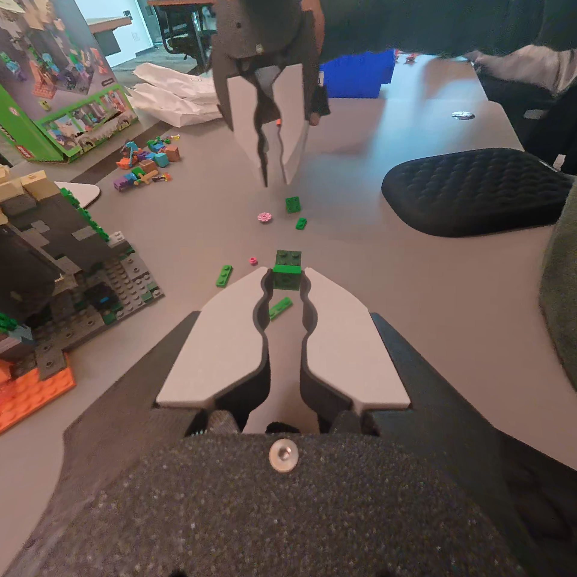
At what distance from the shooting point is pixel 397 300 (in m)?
0.20

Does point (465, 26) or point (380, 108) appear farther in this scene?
point (380, 108)

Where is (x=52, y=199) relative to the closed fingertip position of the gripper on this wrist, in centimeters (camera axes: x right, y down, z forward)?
(-18.6, -6.1, 4.8)

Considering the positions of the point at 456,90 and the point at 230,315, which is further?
the point at 456,90

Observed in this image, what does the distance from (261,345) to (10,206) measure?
218 millimetres

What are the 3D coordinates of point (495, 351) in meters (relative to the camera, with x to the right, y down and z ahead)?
(0.144, 0.044, 0.168)

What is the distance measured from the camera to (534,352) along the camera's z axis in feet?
0.55

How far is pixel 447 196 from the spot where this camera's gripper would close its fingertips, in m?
0.21

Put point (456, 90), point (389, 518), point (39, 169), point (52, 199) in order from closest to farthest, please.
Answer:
1. point (389, 518)
2. point (52, 199)
3. point (39, 169)
4. point (456, 90)

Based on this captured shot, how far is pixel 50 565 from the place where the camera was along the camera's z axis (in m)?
0.04

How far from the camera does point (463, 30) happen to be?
238 millimetres

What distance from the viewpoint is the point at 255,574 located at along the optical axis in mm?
36

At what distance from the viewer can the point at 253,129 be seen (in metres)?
0.23

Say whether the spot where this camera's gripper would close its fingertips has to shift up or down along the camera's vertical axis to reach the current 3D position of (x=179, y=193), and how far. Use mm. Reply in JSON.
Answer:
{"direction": "up", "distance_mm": 117}

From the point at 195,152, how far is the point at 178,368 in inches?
16.50

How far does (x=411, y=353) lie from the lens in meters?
0.08

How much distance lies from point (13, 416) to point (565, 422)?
0.34 m

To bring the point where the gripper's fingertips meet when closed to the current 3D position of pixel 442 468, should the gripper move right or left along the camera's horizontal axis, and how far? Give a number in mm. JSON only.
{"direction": "right", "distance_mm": 34}

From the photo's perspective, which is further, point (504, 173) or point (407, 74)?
point (407, 74)

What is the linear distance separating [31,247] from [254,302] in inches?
8.94

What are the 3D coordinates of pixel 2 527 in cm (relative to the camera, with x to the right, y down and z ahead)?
(-15.2, 12.8, 12.9)

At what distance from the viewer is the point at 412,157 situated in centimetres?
33.3

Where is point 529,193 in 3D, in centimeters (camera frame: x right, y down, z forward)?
(23.7, -9.4, 23.8)

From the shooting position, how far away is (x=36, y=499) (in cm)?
13.6

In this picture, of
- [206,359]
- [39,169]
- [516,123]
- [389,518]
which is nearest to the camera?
[389,518]

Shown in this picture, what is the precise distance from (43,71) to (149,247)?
0.35 meters

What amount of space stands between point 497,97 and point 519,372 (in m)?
0.91
